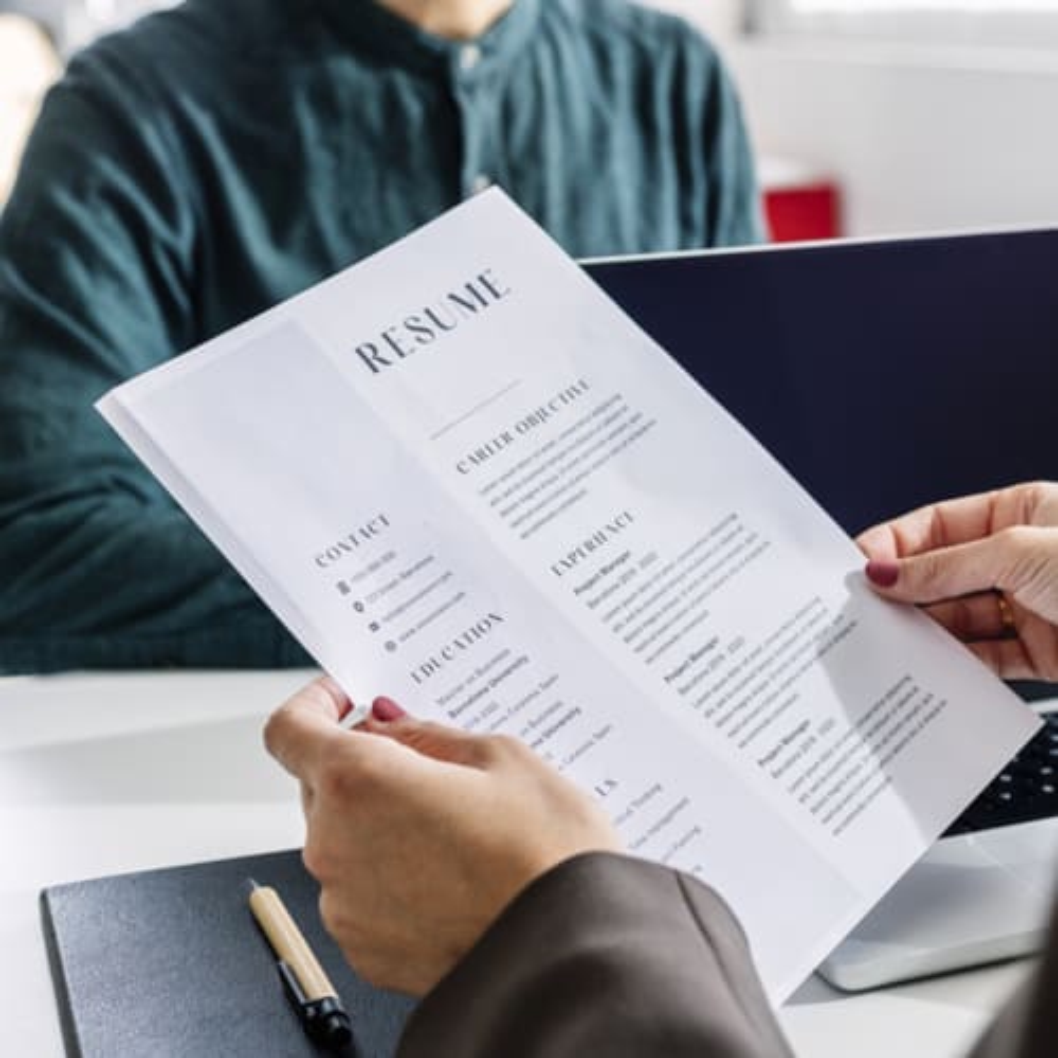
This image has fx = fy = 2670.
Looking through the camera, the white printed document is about 89.0 cm away.
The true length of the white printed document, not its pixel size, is 28.5 cm.
